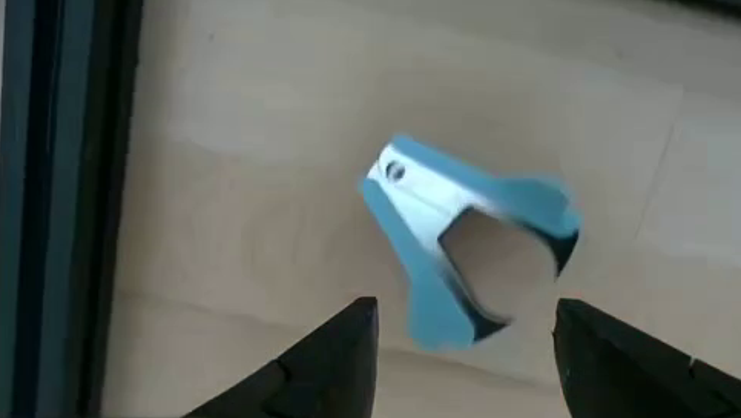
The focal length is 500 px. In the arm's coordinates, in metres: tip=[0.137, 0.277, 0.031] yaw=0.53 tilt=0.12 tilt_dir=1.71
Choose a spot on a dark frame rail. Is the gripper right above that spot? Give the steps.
Dark frame rail: at (54, 175)
Going straight down, the gripper lands at: (455, 292)
Error right in the picture ≈ -0.097 m
Error up in the picture ≈ 0.029 m
Picture right, in the arm's axes = (cos(yaw), sin(yaw)) = (cos(0.53), sin(0.53)) = (0.863, 0.506)
Picture up, in the arm's axes = (-sin(yaw), cos(yaw)) = (-0.506, 0.863)
Move = error right * picture right + error up * picture up = -0.097 * (0.863, 0.506) + 0.029 * (-0.506, 0.863) = (-0.098, -0.024) m
New position = tip + move = (0.137, 0.277) + (-0.098, -0.024) = (0.039, 0.253) m
Distance to move = sqrt((-0.098)^2 + (-0.024)^2) = 0.101 m
Lined up (within 0.02 m)? 0.101 >= 0.02, so no
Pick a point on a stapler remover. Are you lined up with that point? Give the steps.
Stapler remover: at (425, 212)
Going straight down, the gripper lands at: (455, 292)
Error right in the picture ≈ -0.007 m
Error up in the picture ≈ 0.019 m
Picture right, in the arm's axes = (cos(yaw), sin(yaw)) = (cos(0.53), sin(0.53)) = (0.863, 0.506)
Picture up, in the arm's axes = (-sin(yaw), cos(yaw)) = (-0.506, 0.863)
Move = error right * picture right + error up * picture up = -0.007 * (0.863, 0.506) + 0.019 * (-0.506, 0.863) = (-0.016, 0.013) m
New position = tip + move = (0.137, 0.277) + (-0.016, 0.013) = (0.121, 0.290) m
Distance to move = sqrt((-0.016)^2 + 0.013^2) = 0.021 m
Lined up (within 0.02 m)? 0.021 >= 0.02, so no
